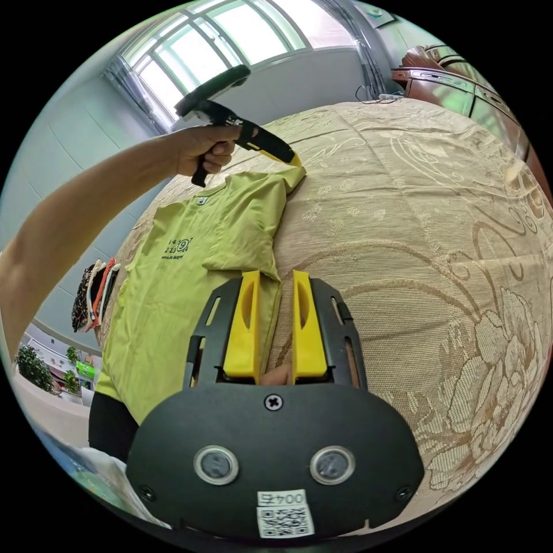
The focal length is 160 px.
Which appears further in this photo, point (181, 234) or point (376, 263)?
point (181, 234)

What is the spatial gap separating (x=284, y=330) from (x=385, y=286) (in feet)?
0.395

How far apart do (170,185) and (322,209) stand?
1.612 m

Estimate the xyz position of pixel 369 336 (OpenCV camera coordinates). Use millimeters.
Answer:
(88, 54, 136)

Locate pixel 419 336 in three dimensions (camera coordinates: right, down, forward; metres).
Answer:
(0.135, 0.054, 0.114)

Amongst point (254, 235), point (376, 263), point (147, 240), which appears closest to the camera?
point (376, 263)

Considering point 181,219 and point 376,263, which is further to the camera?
point 181,219

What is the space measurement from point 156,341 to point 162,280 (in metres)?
0.156

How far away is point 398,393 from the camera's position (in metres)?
0.099

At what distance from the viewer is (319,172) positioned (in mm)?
293

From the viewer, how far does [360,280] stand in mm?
166

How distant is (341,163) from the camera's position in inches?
11.22

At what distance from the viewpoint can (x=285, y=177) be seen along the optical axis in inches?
11.67

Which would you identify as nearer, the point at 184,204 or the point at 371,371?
the point at 371,371

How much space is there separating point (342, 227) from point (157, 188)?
8.660 feet

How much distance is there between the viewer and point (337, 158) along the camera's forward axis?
0.982 ft

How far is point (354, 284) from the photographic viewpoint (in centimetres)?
16.6

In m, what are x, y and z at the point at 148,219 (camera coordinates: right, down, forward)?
(-0.881, -0.418, 0.834)

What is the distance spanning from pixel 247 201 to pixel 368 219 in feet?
0.718

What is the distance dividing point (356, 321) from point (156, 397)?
33.5 centimetres

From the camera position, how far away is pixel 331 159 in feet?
0.997

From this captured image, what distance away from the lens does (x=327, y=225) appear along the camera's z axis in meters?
0.219

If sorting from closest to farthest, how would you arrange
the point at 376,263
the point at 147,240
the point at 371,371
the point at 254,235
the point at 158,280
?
the point at 371,371
the point at 376,263
the point at 254,235
the point at 158,280
the point at 147,240
